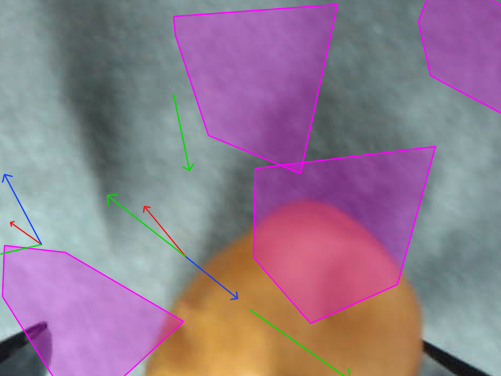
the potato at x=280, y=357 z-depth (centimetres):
9.3
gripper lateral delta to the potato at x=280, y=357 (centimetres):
1.0 to the right
